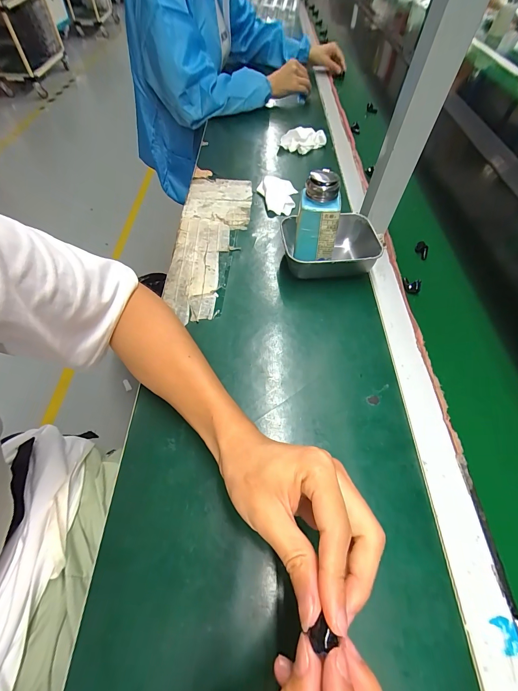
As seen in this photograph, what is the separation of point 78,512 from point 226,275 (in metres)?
0.376

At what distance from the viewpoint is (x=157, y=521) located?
276mm

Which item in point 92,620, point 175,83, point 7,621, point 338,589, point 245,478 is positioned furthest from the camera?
point 175,83

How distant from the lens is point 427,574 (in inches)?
10.12

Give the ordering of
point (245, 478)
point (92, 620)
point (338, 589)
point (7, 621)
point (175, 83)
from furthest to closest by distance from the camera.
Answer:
point (175, 83) > point (7, 621) > point (92, 620) > point (245, 478) > point (338, 589)

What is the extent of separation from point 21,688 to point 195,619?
272 mm

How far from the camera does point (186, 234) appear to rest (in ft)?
1.625

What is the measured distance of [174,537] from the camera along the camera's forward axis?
270mm

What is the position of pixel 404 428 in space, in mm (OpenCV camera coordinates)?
(155, 88, 324)

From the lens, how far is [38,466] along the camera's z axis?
16.77 inches

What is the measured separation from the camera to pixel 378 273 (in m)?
0.467

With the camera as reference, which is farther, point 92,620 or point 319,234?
point 319,234

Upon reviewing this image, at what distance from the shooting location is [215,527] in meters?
0.276

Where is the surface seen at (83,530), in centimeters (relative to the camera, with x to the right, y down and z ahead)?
(-22.6, 23.9, 39.9)

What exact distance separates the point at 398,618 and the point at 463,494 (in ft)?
0.402

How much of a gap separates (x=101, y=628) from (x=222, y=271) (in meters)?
0.398

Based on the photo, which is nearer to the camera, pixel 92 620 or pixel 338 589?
pixel 338 589

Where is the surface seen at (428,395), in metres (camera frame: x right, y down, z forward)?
(0.197, 0.057, 0.353)

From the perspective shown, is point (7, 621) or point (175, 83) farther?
point (175, 83)

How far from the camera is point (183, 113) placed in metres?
0.740

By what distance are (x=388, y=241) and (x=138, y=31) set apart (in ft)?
2.336

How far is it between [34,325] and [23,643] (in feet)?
1.186

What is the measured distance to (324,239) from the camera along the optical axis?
40.4 cm
